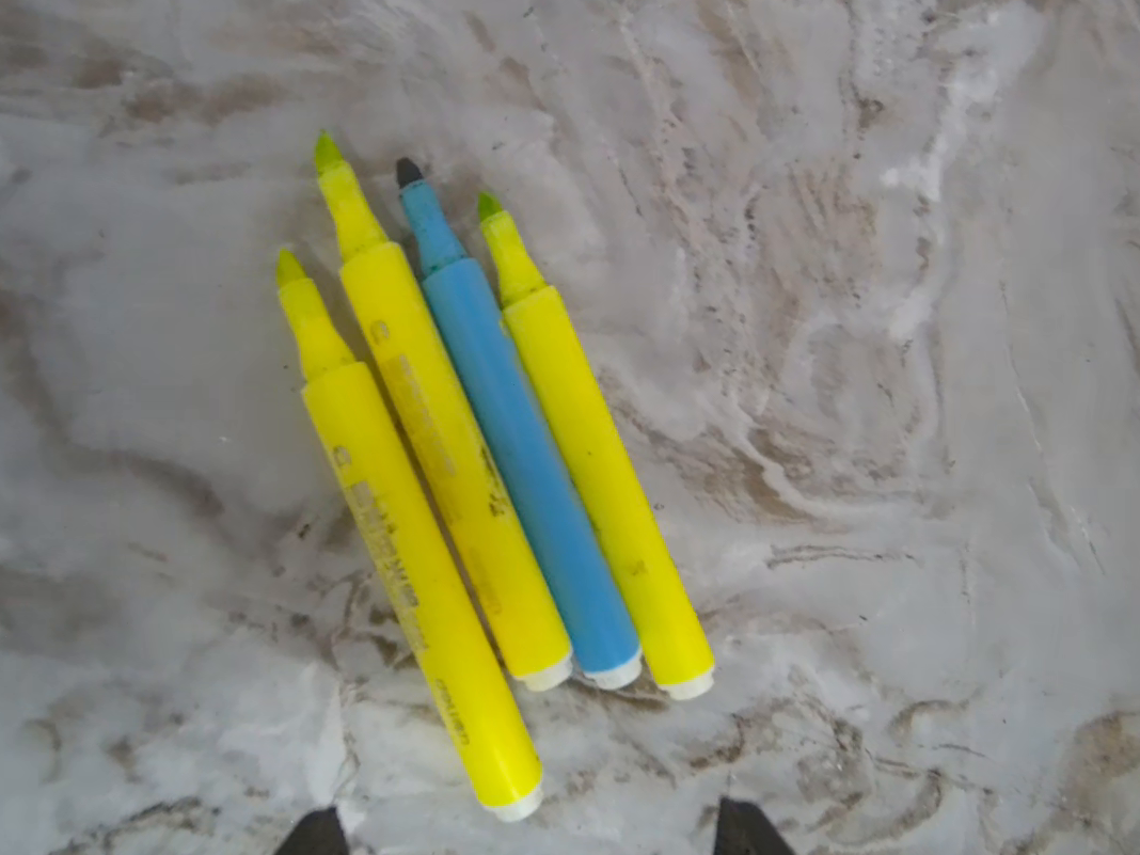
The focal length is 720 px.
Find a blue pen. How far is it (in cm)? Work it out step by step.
Location: (525, 457)
Edge pixels: (406, 160), (620, 687)
Size in the image = √((620 − 406)² + (687 − 160)²) = 569 px
Actual size ≈ 12.2 cm
Distance = focal length × actual size ÷ size in the image = 720 × 12.2 ÷ 569 = 15.4 cm
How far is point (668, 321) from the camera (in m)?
0.195
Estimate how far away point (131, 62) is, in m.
0.152
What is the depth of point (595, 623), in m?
0.165
